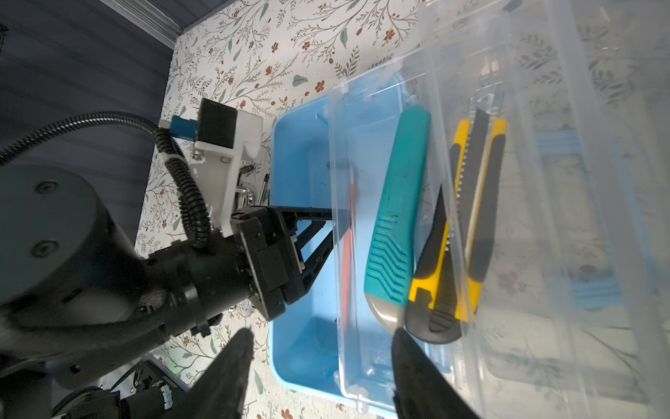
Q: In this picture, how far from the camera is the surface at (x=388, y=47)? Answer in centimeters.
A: Approximately 30.6 centimeters.
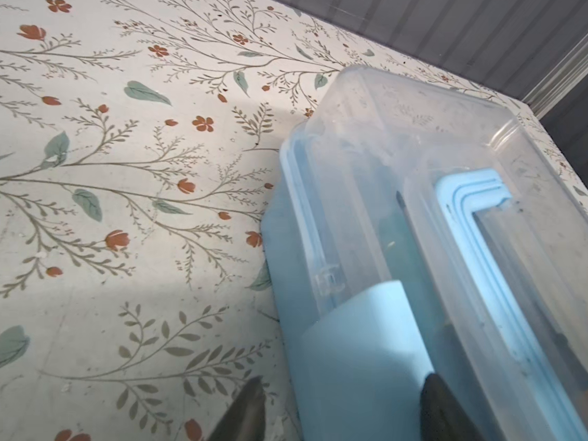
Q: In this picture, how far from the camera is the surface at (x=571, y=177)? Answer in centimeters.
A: Approximately 51.1 centimeters.
